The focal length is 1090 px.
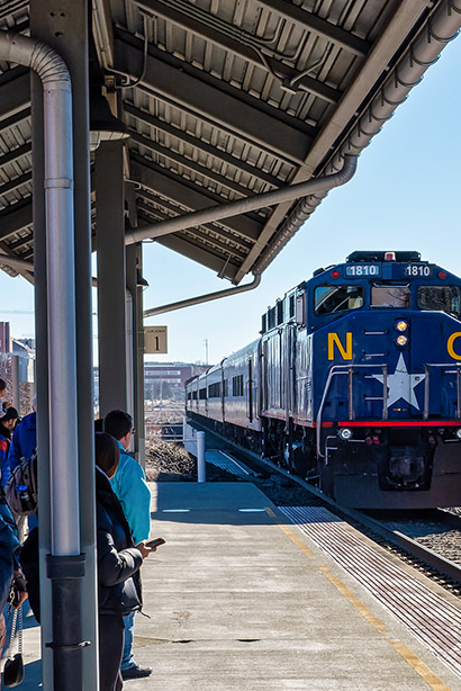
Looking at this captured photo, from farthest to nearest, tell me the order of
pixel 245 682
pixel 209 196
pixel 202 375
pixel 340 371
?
pixel 202 375
pixel 340 371
pixel 209 196
pixel 245 682

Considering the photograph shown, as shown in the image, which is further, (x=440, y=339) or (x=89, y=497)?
(x=440, y=339)

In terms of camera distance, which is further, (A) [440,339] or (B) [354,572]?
(A) [440,339]

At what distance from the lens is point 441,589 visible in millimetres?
11001

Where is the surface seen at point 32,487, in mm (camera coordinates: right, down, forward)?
(-1252, 898, 6985)

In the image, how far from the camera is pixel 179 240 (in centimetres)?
1689

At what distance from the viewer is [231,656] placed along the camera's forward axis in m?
7.92

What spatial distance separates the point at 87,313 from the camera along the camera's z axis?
15.5 feet

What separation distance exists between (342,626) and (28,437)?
120 inches

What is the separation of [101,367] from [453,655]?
412 centimetres

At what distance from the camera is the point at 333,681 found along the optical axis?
7.25m

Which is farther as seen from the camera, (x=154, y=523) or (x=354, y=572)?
(x=154, y=523)

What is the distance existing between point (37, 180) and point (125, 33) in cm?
501

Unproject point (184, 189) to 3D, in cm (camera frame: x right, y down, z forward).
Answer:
(-57, -196, 1366)

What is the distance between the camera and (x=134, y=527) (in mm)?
5917

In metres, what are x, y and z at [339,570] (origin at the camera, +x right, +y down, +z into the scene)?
(1.17, 2.41, 11.71)

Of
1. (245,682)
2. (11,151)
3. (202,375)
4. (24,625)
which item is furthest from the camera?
(202,375)

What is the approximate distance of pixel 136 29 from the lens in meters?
9.11

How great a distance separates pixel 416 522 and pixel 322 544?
382 cm

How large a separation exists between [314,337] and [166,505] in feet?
11.8

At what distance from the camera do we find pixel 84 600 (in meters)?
4.51

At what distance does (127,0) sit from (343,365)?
31.3 ft

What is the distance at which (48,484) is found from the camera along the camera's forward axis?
14.9 ft
